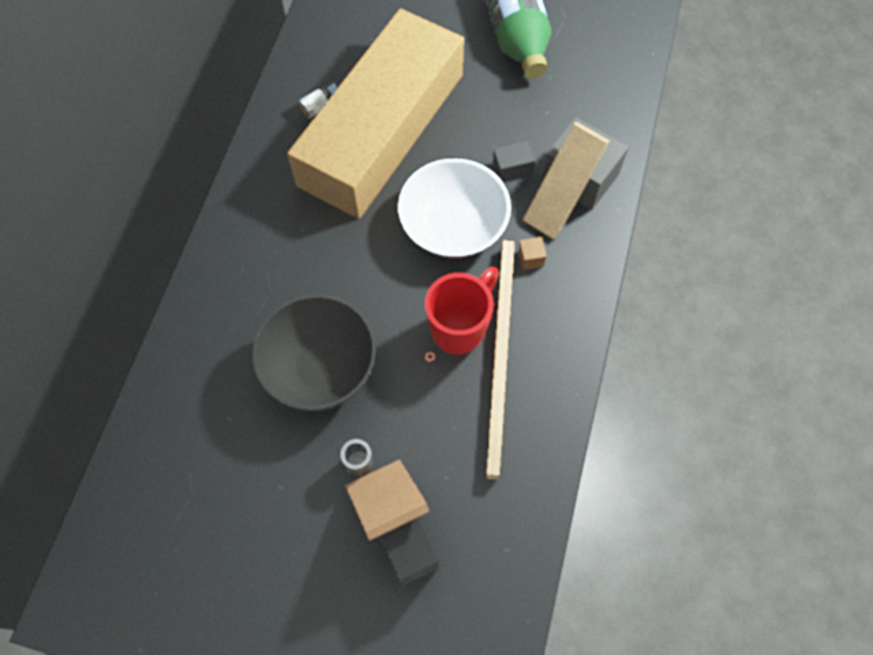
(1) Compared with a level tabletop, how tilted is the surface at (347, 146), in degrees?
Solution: 0
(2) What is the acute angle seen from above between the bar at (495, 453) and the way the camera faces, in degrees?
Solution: 6
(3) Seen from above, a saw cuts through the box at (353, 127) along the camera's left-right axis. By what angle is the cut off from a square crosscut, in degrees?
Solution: 31
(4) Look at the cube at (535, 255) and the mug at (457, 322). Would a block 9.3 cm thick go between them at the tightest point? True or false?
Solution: false
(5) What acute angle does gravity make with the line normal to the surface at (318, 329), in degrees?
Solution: 40
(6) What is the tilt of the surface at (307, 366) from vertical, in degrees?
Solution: 90
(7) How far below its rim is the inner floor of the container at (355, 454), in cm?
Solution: 3.4
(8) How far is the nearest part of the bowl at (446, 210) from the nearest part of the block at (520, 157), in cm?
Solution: 2.0
